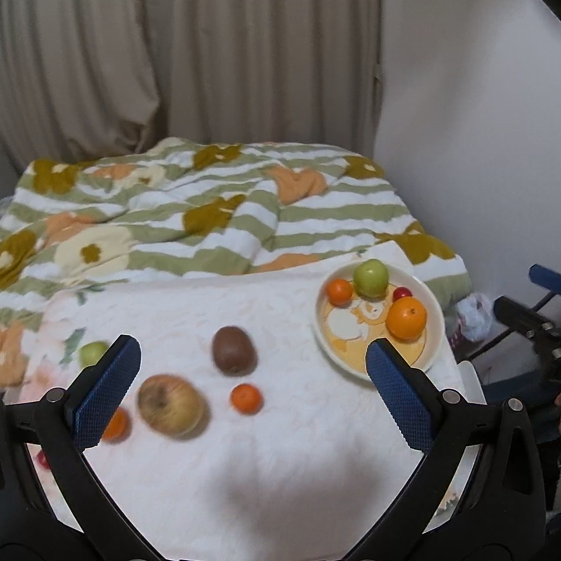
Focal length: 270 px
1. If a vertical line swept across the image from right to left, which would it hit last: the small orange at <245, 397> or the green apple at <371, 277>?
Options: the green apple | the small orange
the small orange
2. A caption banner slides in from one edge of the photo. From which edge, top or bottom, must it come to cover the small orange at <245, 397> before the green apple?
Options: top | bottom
bottom
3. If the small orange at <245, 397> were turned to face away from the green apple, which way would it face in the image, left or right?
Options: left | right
left
